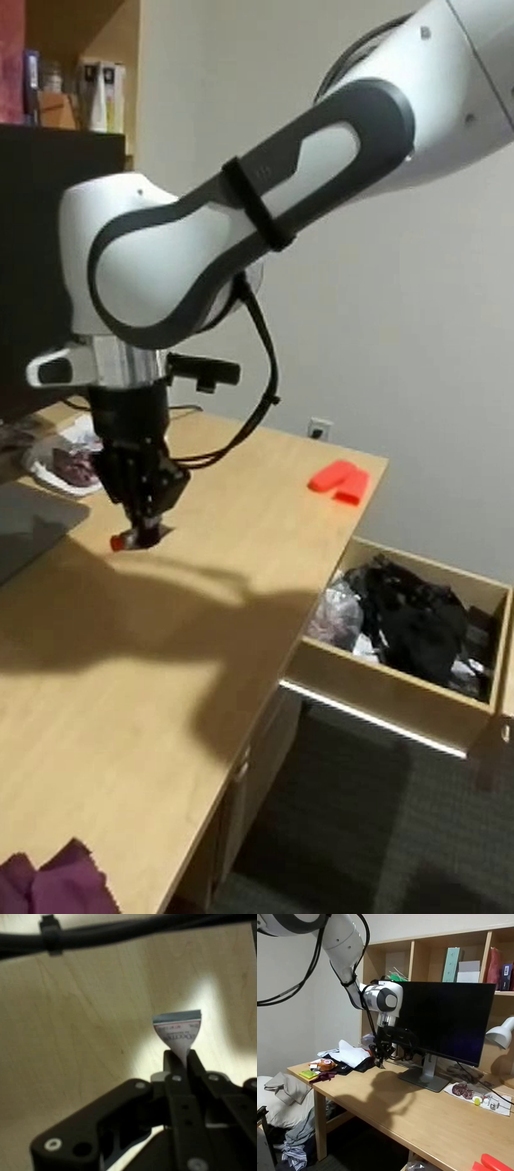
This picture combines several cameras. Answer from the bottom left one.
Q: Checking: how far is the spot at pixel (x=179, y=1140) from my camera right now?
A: It's roughly 3.1 in from the lens.
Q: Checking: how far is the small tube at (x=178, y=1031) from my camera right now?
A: It's roughly 6.0 in from the lens.
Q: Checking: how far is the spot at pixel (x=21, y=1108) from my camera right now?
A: It's roughly 12.2 in from the lens.
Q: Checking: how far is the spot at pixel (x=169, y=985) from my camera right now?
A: It's roughly 11.7 in from the lens.
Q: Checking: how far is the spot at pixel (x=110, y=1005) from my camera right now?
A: It's roughly 11.5 in from the lens.
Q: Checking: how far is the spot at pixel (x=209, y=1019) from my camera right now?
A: It's roughly 12.5 in from the lens.
